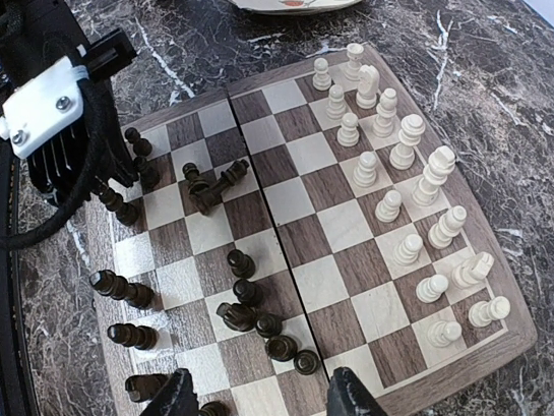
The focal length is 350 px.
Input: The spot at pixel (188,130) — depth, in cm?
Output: Somewhere near 27.7 cm.
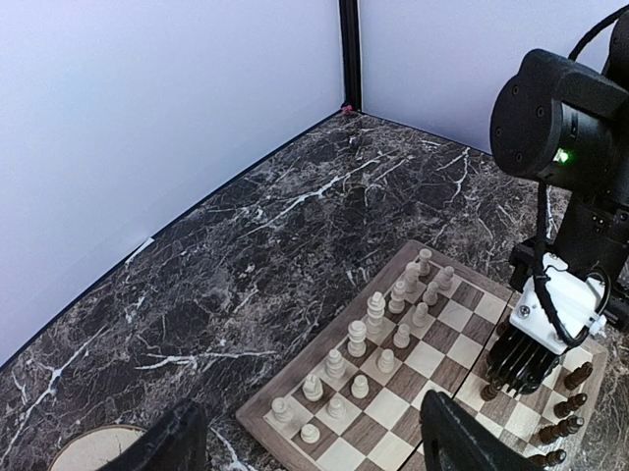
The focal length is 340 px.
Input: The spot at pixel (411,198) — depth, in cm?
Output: Somewhere near 49.6 cm.
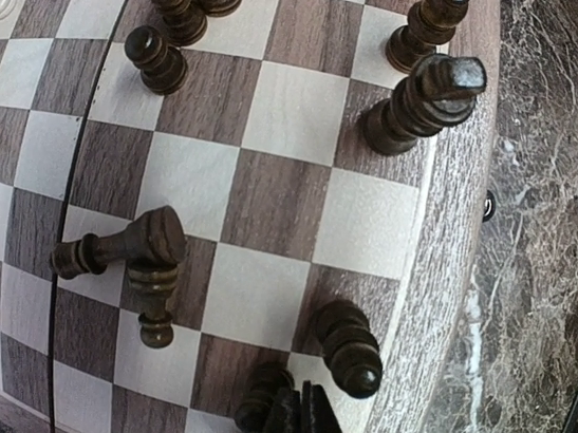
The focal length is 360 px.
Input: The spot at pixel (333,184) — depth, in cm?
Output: Somewhere near 11.3 cm.
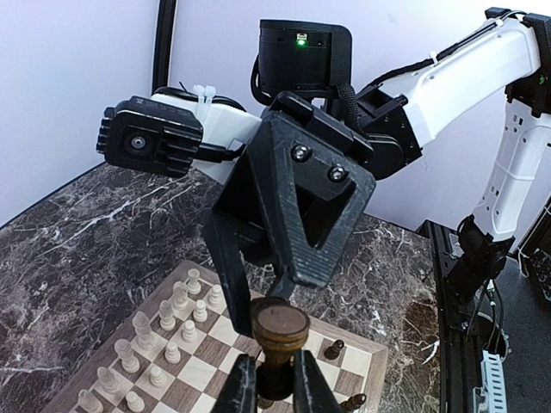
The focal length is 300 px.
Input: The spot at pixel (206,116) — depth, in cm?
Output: Somewhere near 15.6 cm.
